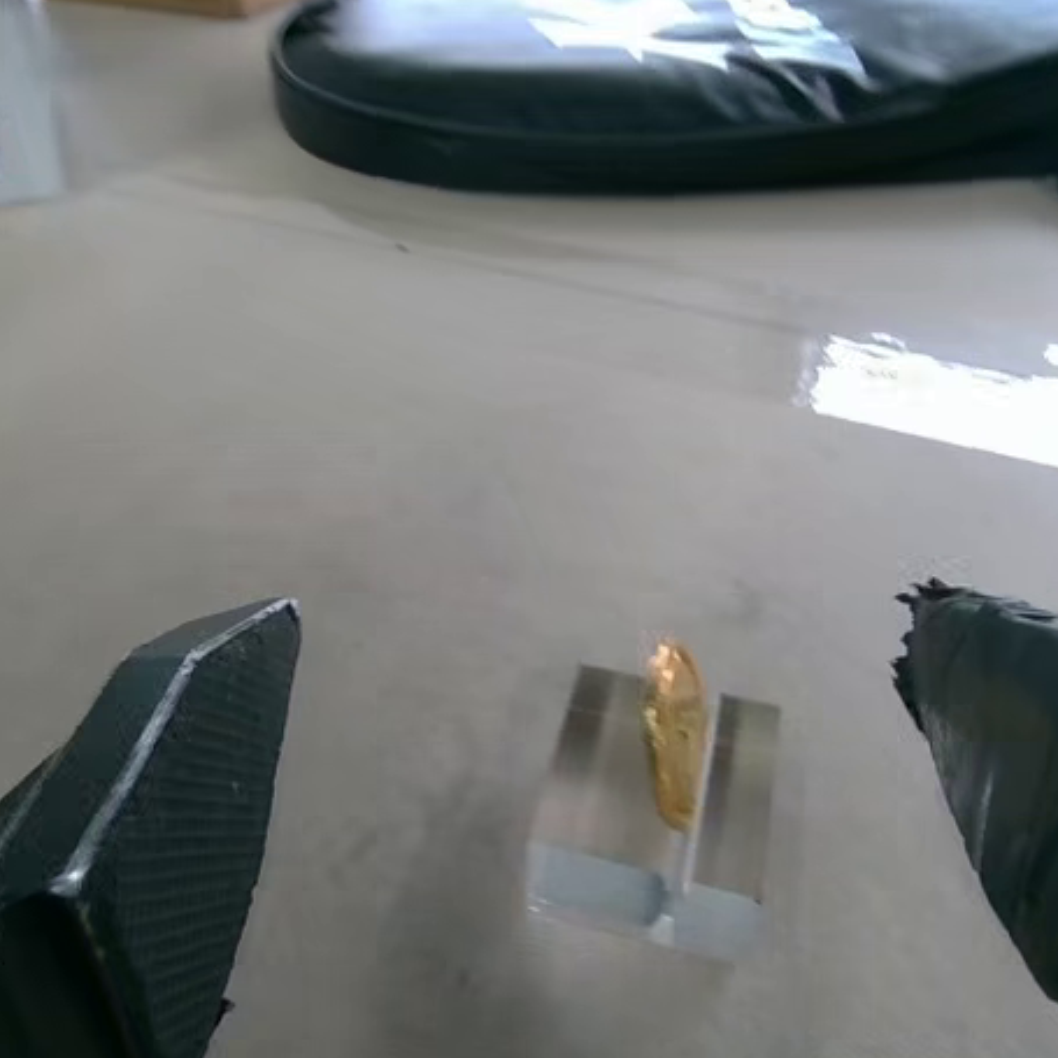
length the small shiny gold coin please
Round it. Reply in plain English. Looks like 3 cm.
